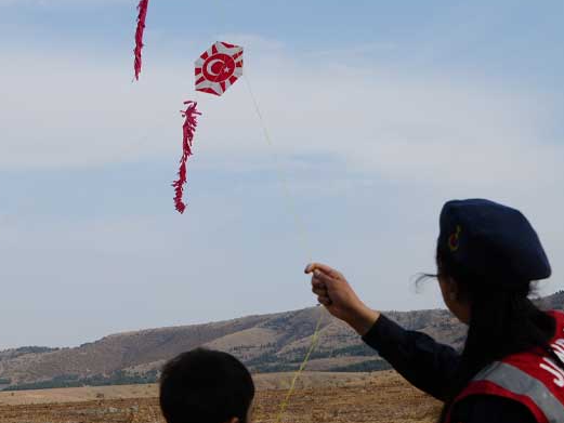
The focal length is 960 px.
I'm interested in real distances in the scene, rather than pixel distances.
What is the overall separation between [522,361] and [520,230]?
338mm

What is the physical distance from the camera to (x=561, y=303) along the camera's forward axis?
71.1 metres

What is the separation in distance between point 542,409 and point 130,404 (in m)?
18.1

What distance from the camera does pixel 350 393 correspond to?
18.9 meters

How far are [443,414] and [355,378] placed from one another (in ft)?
85.7

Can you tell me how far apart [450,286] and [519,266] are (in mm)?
191

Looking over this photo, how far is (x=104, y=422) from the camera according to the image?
15.1 meters

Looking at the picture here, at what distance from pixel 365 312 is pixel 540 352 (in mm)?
739

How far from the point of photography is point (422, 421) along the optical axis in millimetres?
12380

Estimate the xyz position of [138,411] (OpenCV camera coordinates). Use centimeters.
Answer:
(-249, 346, 1632)

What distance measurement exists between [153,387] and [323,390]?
1104 centimetres

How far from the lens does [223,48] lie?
5.92m

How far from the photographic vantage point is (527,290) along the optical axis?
236 centimetres

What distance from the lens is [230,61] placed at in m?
5.93

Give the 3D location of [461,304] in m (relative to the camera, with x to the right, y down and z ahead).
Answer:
(0.43, 0.23, 2.42)

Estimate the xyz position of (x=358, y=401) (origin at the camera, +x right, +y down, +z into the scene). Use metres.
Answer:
(1.26, 3.18, 16.21)

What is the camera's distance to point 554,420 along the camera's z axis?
2071 millimetres

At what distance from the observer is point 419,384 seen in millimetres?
2860
